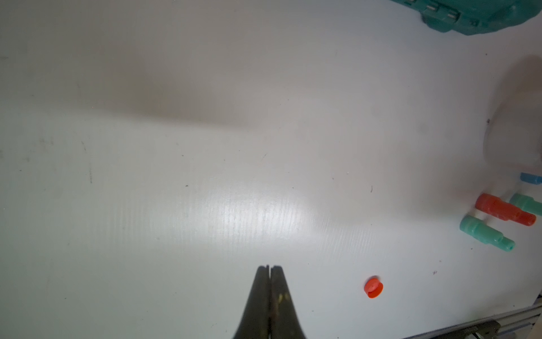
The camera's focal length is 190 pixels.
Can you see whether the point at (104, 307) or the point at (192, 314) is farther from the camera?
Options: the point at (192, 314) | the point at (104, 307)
the point at (192, 314)
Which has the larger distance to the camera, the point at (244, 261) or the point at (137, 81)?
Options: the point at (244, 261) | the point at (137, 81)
the point at (244, 261)
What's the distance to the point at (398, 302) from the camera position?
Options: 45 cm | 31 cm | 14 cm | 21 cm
31 cm
